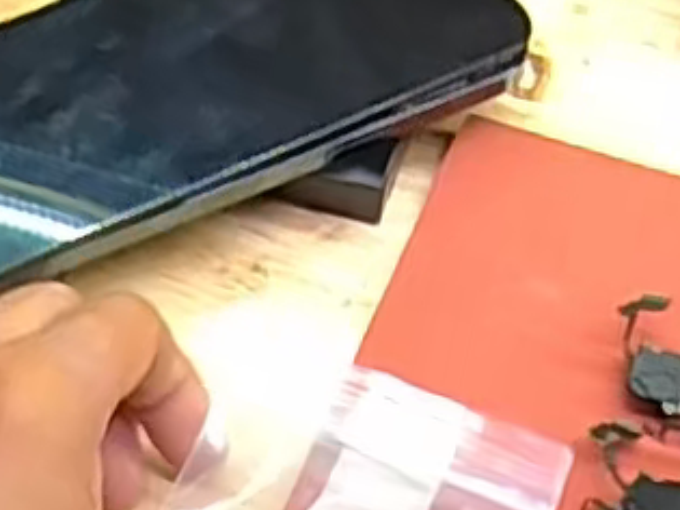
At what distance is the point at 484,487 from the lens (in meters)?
0.282

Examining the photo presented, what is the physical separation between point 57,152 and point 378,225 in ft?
0.276

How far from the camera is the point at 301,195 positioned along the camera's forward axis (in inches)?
13.44

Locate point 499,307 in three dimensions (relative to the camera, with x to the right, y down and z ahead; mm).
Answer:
(38, 13, 314)

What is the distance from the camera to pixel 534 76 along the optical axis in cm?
36.4

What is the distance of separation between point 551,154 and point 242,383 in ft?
0.342

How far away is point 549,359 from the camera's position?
0.304 metres

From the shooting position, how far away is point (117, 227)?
11.71 inches

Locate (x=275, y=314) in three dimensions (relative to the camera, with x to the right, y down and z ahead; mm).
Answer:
(-16, 15, 322)

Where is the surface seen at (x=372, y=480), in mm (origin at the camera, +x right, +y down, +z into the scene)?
(7, 50, 286)

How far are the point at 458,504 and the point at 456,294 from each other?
5.7cm

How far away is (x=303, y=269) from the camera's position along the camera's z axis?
33.2 cm

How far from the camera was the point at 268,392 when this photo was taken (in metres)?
0.306

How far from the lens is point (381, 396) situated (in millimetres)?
291

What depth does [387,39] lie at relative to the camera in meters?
0.333
